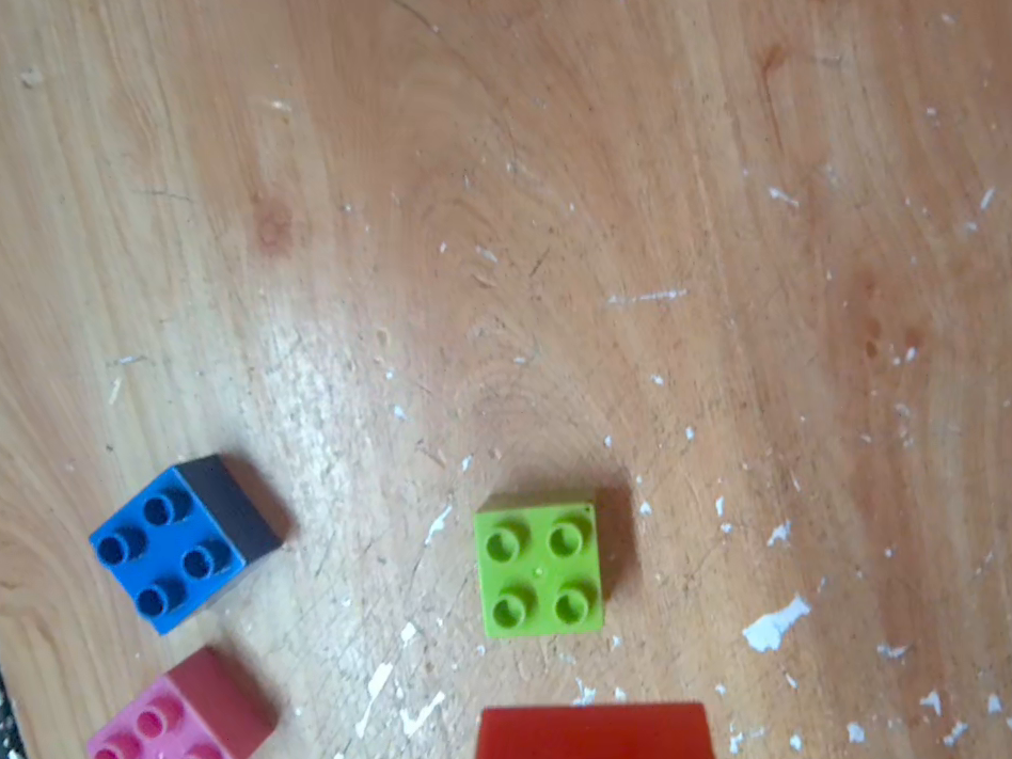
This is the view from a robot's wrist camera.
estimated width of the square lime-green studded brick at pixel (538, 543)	3.1 cm.
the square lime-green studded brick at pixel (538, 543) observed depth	18.7 cm.
